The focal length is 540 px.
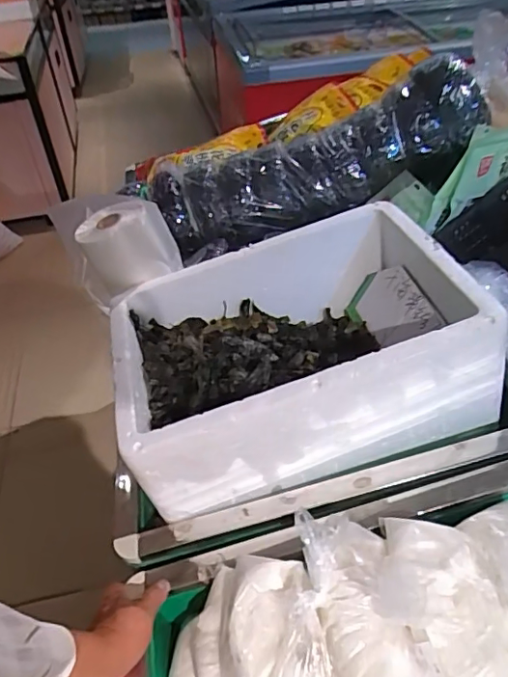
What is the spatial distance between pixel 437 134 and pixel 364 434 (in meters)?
0.71

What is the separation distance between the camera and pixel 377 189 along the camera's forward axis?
3.566 ft

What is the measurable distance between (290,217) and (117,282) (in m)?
0.43

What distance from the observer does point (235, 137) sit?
148.5 centimetres

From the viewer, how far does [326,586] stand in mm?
510

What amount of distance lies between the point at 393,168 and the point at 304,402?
688 mm

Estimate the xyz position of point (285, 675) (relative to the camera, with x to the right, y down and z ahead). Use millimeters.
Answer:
(27, 296, 474)

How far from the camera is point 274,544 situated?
61.5 centimetres

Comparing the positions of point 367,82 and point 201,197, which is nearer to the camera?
point 201,197

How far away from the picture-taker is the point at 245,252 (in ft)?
2.66

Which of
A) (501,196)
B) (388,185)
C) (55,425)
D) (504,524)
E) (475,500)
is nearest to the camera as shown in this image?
(504,524)

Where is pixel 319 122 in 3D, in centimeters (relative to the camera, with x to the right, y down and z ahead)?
(16.6, -54.9, 137.8)

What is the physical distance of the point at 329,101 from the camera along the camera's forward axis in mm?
1378

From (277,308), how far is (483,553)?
0.47 metres

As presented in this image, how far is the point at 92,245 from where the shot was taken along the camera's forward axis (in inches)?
31.02

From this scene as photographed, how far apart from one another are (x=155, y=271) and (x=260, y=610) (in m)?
0.50

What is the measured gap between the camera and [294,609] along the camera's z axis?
496mm

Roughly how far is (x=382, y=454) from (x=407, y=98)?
76.6 centimetres

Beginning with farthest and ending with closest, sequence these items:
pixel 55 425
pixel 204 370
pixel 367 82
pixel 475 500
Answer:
pixel 55 425 > pixel 367 82 > pixel 204 370 > pixel 475 500

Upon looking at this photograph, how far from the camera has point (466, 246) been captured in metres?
0.96

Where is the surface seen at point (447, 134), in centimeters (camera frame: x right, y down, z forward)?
(38.4, -40.5, 107.3)

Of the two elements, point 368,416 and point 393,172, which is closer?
point 368,416

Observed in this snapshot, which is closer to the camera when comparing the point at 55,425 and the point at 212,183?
the point at 212,183
